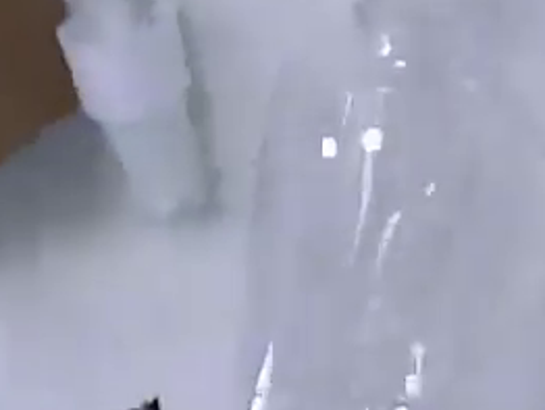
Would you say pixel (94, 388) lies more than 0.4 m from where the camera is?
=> no
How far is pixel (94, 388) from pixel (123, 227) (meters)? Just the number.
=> 0.069
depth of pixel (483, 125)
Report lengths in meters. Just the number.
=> 0.179
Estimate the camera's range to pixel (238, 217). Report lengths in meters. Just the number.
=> 0.218
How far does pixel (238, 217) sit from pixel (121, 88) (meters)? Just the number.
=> 0.043
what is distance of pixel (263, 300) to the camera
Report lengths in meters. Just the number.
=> 0.229
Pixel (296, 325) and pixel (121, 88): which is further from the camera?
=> pixel (296, 325)
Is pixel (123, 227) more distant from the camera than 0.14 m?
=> yes
